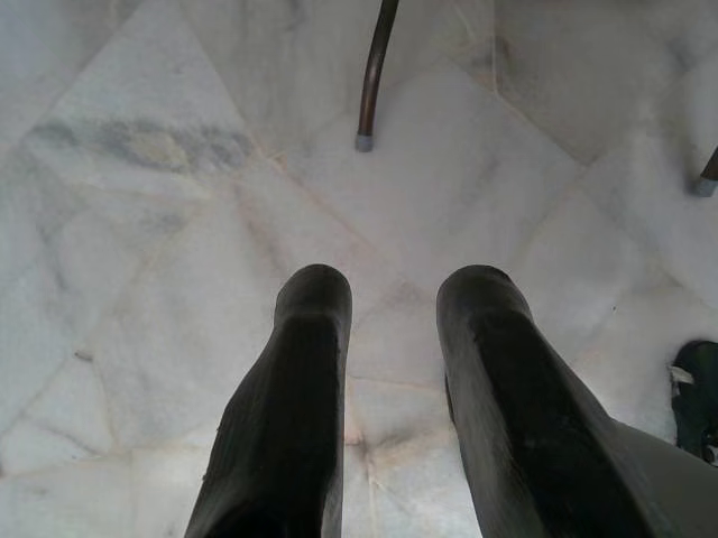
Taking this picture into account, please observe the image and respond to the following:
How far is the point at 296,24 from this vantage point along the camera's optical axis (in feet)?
2.291

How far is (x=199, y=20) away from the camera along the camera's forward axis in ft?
2.373

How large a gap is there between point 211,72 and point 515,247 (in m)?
0.517

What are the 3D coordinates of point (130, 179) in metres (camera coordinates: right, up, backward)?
(-0.354, 0.140, -0.721)

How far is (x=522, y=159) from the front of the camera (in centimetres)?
64.1

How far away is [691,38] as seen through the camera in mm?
627

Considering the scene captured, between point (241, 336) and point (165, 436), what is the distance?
0.189 metres

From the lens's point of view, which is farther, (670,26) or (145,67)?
(145,67)

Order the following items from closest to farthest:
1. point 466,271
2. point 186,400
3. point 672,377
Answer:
point 466,271 < point 672,377 < point 186,400

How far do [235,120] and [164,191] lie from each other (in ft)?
0.496

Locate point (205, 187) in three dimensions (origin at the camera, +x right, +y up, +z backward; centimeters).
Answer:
(-23.3, 12.4, -70.1)

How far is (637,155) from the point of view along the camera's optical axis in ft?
2.043

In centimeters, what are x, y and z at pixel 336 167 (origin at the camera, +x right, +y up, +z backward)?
(-3.7, 14.8, -67.3)

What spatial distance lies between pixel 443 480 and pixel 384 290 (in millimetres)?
265

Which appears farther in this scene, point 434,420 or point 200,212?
point 200,212

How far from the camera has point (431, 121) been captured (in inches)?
26.00

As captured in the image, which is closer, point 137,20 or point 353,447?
point 353,447

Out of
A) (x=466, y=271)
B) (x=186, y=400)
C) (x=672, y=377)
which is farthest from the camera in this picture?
(x=186, y=400)

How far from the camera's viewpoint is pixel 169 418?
0.696 m

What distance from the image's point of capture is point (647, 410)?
603 mm

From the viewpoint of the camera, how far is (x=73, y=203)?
735 mm

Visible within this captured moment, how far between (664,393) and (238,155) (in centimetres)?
66.4

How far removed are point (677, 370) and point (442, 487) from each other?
0.338 m
